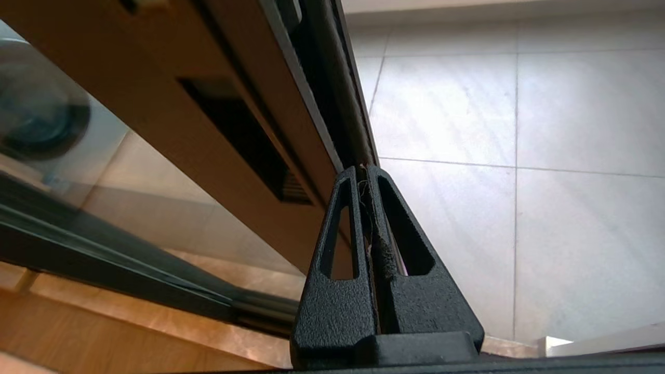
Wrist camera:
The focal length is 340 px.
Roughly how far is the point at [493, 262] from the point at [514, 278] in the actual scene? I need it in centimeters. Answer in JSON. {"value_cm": 8.2}
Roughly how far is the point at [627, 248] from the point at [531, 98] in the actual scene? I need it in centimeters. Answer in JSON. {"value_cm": 68.9}
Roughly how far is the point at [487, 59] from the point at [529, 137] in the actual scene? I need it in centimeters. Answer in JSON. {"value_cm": 47.0}
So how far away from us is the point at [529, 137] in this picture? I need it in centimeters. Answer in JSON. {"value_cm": 136.4}
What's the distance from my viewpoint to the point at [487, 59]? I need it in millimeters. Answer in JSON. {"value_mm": 1592}
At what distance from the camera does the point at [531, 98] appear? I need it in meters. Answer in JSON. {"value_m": 1.440}
